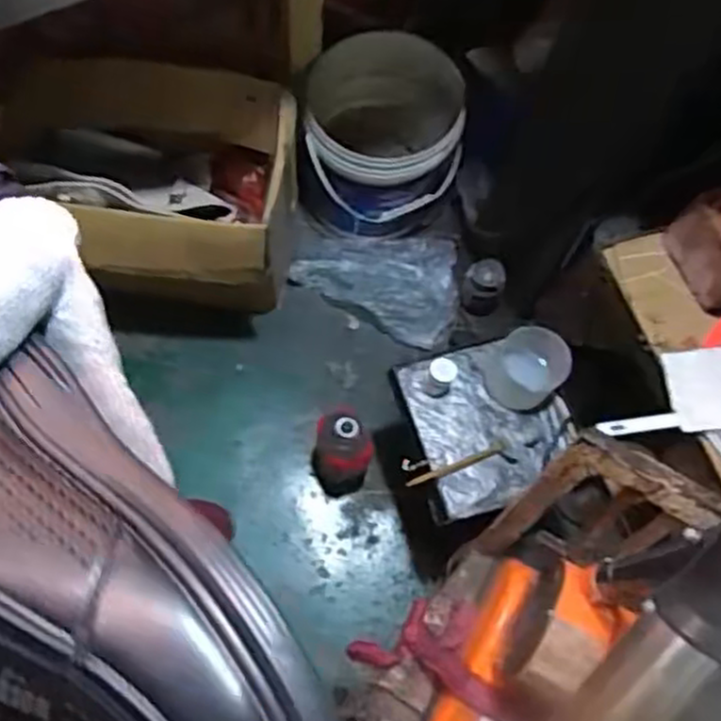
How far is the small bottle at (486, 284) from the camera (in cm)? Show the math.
Edges: (484, 258), (484, 316)
Physical size ≈ 9.8 cm
Size in pixels = 316 - 258 = 58 px
Focal length ≈ 750 px
Distance from the camera = focal length · physical size / size in pixels = 750 · 9.8 / 58 = 126.7 cm
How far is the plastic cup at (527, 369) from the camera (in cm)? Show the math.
Edges: (482, 368), (572, 368)
Physical size ≈ 12.1 cm
Size in pixels = 572 - 482 = 90 px
Distance from the camera = focal length · physical size / size in pixels = 750 · 12.1 / 90 = 100.8 cm
